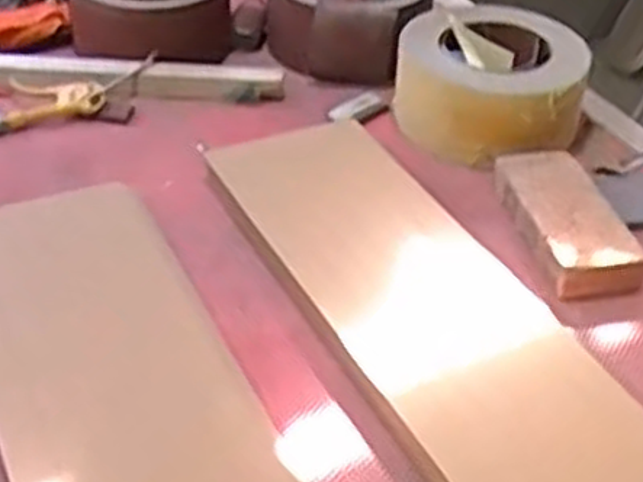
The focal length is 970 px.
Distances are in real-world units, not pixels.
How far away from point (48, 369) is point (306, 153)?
39.9 centimetres

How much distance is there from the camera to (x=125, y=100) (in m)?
1.296

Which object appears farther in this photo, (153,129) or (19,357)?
(153,129)

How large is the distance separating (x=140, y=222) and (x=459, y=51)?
46.5 cm

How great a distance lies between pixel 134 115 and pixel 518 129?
499 mm

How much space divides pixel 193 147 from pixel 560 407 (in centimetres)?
64.4

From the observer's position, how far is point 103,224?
1102 millimetres

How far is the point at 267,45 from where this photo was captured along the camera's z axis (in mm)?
1465

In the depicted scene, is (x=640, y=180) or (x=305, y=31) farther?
(x=305, y=31)

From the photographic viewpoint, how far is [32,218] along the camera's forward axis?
1093 millimetres

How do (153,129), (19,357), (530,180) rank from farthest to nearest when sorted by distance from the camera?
1. (153,129)
2. (530,180)
3. (19,357)

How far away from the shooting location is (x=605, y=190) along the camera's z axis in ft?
3.861

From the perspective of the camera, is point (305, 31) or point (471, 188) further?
point (305, 31)

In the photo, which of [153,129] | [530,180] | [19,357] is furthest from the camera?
[153,129]

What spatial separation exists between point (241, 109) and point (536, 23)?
418 millimetres

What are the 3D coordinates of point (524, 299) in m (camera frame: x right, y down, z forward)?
(0.218, 0.063, 1.028)

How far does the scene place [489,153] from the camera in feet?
3.945

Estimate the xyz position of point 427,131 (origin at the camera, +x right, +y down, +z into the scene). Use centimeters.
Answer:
(13.6, -14.0, 123.1)

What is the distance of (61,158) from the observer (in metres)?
1.154

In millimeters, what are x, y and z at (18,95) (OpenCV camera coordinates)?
(-388, -187, 1283)

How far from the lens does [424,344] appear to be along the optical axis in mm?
934

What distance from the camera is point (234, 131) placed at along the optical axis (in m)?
1.325

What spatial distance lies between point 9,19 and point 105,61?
0.171 metres
